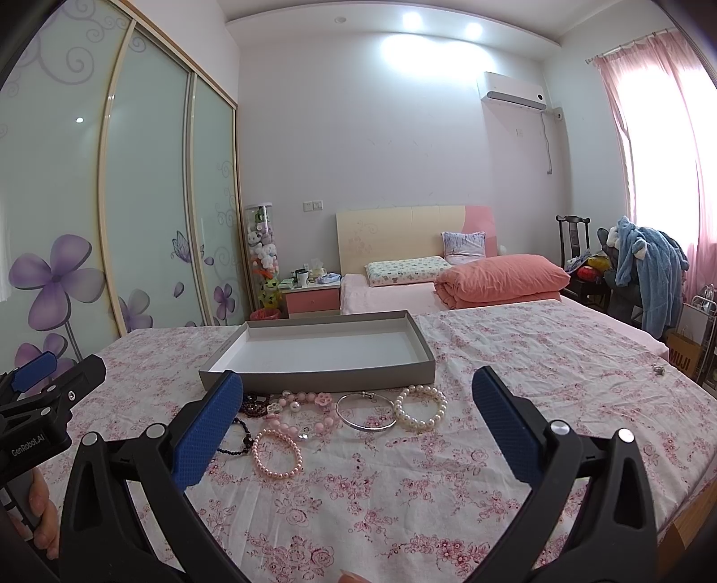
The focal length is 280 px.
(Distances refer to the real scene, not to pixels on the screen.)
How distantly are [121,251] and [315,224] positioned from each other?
169.0 centimetres

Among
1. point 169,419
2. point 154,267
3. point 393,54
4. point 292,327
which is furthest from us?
point 393,54

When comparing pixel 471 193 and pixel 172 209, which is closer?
pixel 172 209

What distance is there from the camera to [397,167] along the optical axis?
7.494ft

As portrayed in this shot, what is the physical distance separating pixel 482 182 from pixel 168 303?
8.888ft

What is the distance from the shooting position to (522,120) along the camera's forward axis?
2.159 metres

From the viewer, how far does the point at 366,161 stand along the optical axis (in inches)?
89.11

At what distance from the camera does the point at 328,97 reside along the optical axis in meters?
2.097

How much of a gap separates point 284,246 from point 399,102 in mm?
1732

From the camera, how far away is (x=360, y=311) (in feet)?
5.066

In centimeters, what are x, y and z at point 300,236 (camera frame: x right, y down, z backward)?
(-51.5, -49.1, -239.6)

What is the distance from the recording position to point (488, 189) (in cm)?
234.2

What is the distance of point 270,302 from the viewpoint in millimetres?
2293

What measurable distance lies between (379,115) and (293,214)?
3.986 ft

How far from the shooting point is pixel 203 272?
63.83 inches

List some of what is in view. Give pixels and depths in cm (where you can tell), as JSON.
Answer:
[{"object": "white pearl bracelet", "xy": [421, 406]}, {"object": "floral cloth", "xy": [560, 359], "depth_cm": 32.5}, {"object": "pink flower bracelet", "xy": [304, 410]}, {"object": "shallow grey box", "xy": [339, 379], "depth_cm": 32.7}, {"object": "thin silver bangle", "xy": [365, 412]}, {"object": "pink pearl bracelet", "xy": [277, 453]}]

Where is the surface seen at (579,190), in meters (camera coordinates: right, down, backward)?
(2.365, -1.076, -2.108)

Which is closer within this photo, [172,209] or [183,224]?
[172,209]
